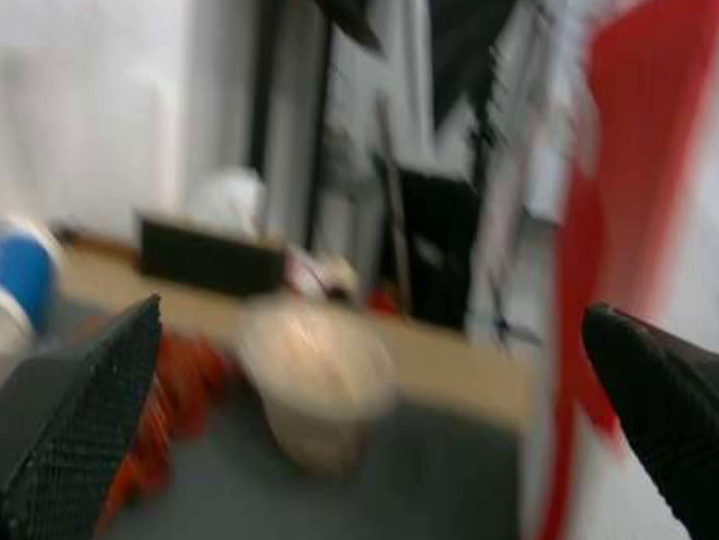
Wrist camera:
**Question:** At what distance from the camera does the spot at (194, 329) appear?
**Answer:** Roughly 70.5 centimeters

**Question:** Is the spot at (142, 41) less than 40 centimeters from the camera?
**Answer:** No

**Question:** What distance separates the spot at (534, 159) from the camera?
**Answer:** Roughly 247.6 centimeters

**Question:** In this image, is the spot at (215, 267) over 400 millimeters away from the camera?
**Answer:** Yes

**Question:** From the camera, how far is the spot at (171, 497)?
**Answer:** Roughly 41.4 centimeters

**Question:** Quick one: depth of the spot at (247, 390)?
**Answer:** Roughly 57.0 centimeters

